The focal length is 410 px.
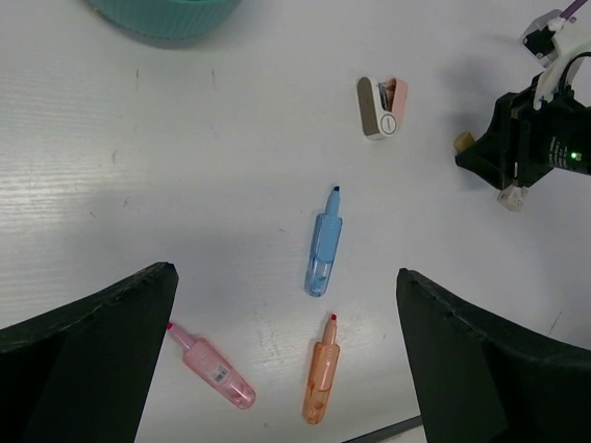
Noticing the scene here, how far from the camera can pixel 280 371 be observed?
0.408 m

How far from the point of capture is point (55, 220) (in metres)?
0.320

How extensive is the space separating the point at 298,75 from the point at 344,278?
0.213 metres

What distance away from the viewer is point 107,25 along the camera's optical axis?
330mm

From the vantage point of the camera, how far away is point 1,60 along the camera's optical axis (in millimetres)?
301

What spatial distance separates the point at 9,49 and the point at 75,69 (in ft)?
0.141

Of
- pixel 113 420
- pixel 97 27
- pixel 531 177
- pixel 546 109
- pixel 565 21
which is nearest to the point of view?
pixel 113 420

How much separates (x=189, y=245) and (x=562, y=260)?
0.547 metres

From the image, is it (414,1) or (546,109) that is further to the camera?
(414,1)

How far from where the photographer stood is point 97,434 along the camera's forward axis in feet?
0.312

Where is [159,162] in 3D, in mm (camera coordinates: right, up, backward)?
(-116, 51, -352)

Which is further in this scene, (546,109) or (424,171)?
(424,171)

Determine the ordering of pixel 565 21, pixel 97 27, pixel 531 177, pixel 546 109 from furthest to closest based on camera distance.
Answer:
1. pixel 531 177
2. pixel 546 109
3. pixel 565 21
4. pixel 97 27

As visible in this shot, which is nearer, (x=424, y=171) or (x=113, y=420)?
(x=113, y=420)

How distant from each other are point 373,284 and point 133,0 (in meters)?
0.341

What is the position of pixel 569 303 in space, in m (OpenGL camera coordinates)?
(0.420, -0.126, -0.614)

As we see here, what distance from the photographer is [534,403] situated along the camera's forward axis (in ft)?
0.203

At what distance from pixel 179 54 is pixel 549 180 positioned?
1.717 ft

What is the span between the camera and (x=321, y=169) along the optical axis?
1.374 feet

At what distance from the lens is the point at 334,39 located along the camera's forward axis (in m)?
0.420

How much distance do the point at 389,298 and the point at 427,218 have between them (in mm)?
106

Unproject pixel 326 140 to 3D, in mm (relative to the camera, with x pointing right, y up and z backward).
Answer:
(32, 83, -421)

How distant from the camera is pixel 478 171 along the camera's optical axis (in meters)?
0.472
